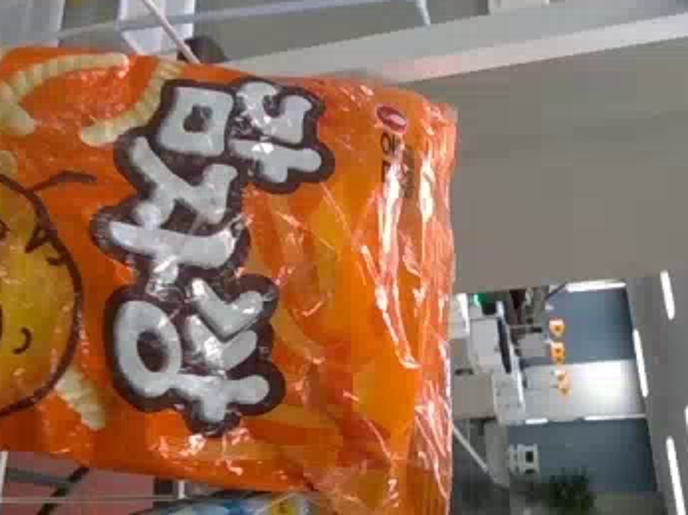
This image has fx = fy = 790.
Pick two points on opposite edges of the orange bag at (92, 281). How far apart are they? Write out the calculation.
Actual span ~ 13.7 cm
Endpoints: (74, 460), (117, 55)
Span in the image = sqrt((117 - 74)**2 + (460 - 55)**2) = 407 px
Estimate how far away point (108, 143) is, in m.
0.248
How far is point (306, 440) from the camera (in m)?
0.229
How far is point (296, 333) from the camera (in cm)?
23.2
